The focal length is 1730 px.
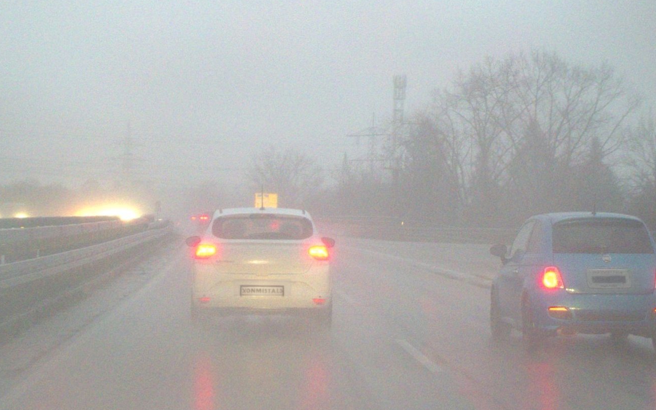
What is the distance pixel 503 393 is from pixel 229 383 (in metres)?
3.87

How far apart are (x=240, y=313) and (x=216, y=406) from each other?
108 centimetres

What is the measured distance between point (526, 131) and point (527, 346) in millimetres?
2109

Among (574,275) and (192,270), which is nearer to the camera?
(574,275)

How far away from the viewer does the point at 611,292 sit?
1695 centimetres

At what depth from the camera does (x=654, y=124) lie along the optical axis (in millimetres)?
17096

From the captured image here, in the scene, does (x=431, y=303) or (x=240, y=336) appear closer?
(x=431, y=303)

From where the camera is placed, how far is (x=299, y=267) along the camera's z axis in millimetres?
19654

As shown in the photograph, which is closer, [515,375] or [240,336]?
[515,375]

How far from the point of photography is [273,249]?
64.4 feet

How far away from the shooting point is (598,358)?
55.8ft

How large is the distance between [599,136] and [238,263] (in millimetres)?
4694

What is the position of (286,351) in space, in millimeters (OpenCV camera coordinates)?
(-469, 1643, 19547)

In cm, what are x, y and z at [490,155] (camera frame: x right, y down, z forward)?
(162, -49, 1728)

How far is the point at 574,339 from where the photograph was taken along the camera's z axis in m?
17.0

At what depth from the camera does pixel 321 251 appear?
19.7 metres

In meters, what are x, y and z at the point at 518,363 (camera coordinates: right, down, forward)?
(1.87, 1.54, 16.96)

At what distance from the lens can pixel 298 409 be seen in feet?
64.0

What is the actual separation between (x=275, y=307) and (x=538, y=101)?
4.29 m

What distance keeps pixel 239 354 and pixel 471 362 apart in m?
3.45

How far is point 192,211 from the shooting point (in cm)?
1957
